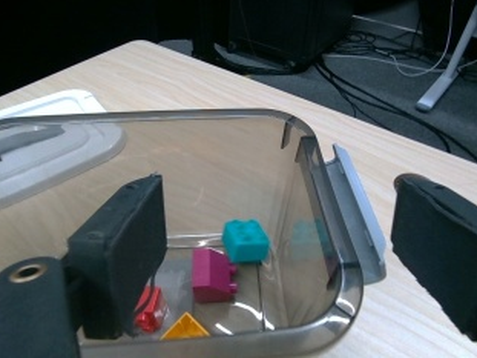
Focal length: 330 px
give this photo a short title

toy blocks in a clear plastic bin

Please check if the teal block seen at <246, 240>'s width goes beyond 9 centimetres.

no

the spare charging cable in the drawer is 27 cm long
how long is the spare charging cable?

27 cm

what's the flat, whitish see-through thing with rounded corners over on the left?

it looks like a plastic lid.

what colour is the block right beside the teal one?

magenta

